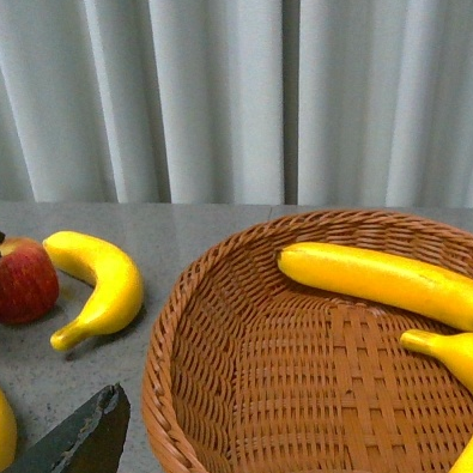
- L/R of the wicker basket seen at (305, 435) w.r.t. gripper: right
- L/R of the red apple w.r.t. gripper: left
- forward distance from the jaw tips along the approach axis to the red apple (inches): 9
- TCP to the wicker basket along tool axis (inches): 5
